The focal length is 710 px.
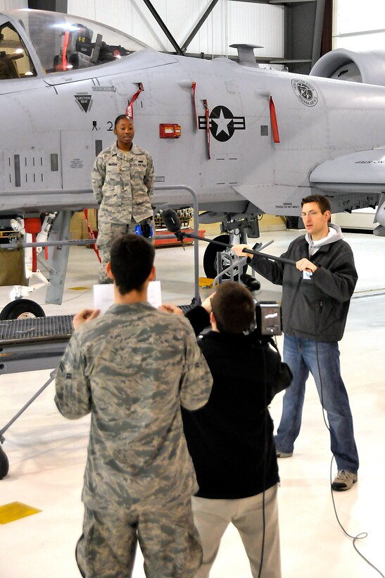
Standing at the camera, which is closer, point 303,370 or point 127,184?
point 303,370

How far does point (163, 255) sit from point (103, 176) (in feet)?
34.3

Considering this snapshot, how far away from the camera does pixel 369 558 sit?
3527 millimetres

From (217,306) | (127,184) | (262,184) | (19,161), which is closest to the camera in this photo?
(217,306)

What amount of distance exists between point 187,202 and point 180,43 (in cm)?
1354

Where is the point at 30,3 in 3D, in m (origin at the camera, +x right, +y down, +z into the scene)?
(-3.87, -6.80, 16.98)

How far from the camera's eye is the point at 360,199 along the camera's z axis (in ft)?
36.3

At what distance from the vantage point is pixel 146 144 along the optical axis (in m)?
8.43

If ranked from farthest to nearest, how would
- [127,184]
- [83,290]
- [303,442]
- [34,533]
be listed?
[83,290]
[127,184]
[303,442]
[34,533]

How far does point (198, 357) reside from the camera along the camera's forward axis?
2.29 metres

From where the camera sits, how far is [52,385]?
22.0 ft

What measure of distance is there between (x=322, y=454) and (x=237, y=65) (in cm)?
622

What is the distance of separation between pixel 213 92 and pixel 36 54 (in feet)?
7.70

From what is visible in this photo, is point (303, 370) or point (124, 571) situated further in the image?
point (303, 370)

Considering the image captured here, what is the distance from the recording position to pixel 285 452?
4758 millimetres

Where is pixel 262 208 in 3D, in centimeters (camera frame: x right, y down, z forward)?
(93, -107, 948)

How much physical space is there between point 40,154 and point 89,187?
711 millimetres

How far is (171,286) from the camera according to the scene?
39.4 feet

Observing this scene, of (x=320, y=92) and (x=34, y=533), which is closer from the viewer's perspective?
(x=34, y=533)

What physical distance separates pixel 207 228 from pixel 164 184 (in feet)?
42.7

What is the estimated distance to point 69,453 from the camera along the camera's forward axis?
4.94 m

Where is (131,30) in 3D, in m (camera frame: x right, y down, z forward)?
(-1.74, -7.32, 20.16)

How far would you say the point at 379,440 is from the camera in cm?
512
